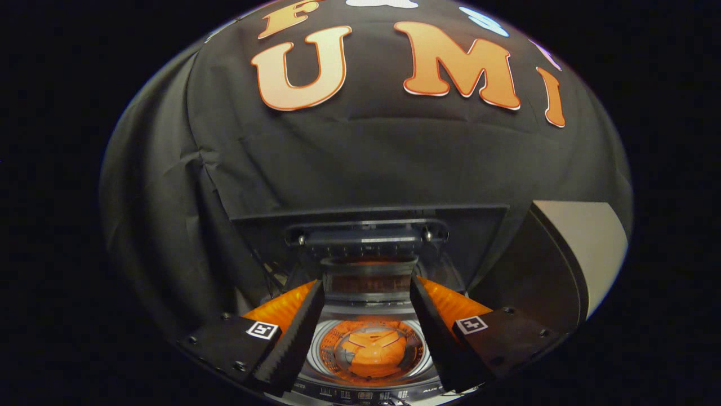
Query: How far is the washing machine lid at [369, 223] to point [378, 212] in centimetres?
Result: 1.6 centimetres
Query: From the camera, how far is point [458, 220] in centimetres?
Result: 17.6 centimetres
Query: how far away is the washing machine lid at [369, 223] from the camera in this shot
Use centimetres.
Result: 17.7 centimetres
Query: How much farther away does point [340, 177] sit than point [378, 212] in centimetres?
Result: 36.2 centimetres
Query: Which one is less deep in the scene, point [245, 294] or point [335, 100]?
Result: point [335, 100]
